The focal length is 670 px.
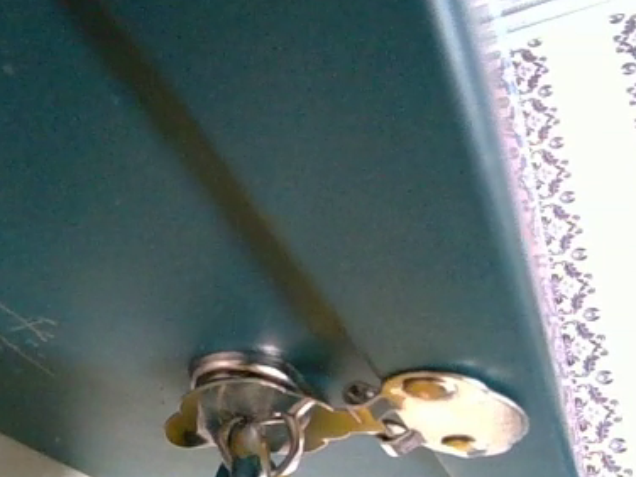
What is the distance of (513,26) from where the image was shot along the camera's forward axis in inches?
29.62

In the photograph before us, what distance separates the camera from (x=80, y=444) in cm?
9.7

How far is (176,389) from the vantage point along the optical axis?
80 millimetres

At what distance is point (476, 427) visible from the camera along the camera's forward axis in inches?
3.05

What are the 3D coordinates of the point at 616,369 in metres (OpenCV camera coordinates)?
(0.267, 0.119, 0.624)

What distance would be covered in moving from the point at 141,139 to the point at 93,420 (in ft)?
0.189

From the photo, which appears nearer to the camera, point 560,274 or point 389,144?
point 389,144

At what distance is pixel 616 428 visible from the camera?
0.608m

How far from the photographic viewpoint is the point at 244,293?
0.061 m

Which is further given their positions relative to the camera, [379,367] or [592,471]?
[592,471]

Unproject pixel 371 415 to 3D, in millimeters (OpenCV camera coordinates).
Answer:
(6, 21, 79)

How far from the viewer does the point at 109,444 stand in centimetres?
9.7

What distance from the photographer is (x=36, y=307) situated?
0.210 feet

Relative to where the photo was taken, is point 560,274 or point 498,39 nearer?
point 560,274

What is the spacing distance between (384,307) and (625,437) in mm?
625

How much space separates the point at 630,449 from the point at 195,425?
61.6cm
